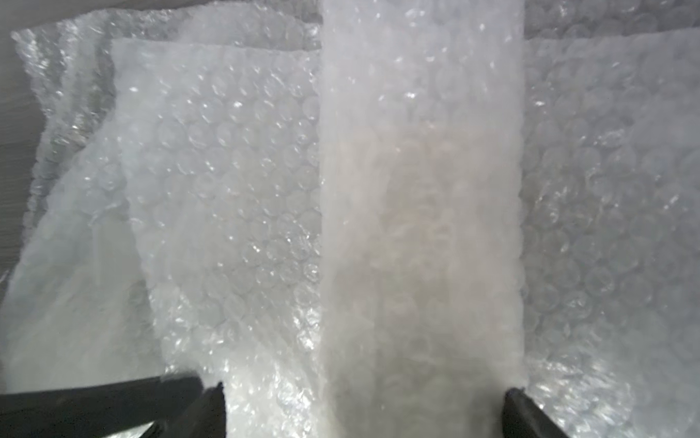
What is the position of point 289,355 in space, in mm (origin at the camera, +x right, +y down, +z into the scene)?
(-26, 55, 155)

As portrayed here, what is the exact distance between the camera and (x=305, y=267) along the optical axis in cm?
15.2

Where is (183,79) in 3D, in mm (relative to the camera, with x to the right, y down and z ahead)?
(-78, -61, 166)

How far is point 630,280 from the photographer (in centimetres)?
11.8

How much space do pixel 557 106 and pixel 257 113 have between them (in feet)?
0.398

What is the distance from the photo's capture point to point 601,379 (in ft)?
0.401

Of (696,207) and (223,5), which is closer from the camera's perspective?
(696,207)

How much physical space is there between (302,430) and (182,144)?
0.424ft

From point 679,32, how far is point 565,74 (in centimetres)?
3.7

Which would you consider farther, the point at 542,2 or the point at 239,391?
the point at 239,391

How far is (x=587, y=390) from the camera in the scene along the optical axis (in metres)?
0.124

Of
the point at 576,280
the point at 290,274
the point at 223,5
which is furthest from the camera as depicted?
the point at 223,5

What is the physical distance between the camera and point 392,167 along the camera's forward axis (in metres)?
0.101

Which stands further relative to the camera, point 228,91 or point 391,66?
point 228,91

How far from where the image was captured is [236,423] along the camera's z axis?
164mm

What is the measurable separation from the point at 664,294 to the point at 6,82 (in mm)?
419

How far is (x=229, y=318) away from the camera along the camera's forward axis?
163mm

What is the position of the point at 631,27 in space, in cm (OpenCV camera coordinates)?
(10.4, -6.6, 12.1)

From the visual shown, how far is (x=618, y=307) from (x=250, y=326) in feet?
0.480

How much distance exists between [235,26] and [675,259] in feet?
0.671

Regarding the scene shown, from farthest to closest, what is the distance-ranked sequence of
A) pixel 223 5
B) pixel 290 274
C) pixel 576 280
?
pixel 223 5 → pixel 290 274 → pixel 576 280

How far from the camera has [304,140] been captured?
147 mm

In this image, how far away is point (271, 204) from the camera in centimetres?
15.2
